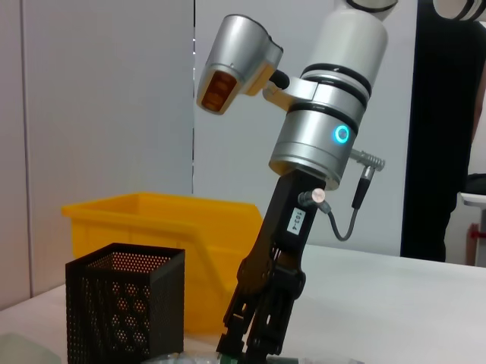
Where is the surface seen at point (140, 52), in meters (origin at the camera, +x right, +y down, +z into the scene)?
(-0.156, -0.210, 0.741)

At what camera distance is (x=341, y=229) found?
33.44 inches

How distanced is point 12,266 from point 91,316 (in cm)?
25.3

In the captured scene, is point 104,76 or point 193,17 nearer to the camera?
point 104,76

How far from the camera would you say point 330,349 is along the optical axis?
0.468 m

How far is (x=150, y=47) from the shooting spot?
30.17 inches

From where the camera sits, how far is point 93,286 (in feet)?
1.136

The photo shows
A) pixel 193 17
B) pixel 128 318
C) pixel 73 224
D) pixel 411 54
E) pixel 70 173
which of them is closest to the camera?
pixel 128 318

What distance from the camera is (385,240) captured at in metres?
0.825

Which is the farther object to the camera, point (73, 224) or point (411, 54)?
point (411, 54)

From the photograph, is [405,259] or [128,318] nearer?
[128,318]

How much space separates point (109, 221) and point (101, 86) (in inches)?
9.80

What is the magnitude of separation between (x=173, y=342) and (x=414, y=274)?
1.487ft

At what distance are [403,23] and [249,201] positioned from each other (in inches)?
16.28

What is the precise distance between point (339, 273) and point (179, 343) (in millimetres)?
362

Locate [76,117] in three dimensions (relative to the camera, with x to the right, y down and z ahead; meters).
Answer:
(-0.216, -0.090, 0.622)

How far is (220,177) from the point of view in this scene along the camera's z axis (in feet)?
3.014

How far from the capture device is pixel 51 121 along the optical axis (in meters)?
0.583

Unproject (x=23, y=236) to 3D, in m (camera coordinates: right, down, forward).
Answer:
(-0.257, 0.063, 0.559)

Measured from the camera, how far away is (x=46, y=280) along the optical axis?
59.8 centimetres

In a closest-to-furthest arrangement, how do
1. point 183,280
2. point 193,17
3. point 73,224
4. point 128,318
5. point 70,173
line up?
point 128,318
point 183,280
point 73,224
point 70,173
point 193,17

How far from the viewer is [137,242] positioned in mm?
496

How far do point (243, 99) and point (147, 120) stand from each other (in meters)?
0.199
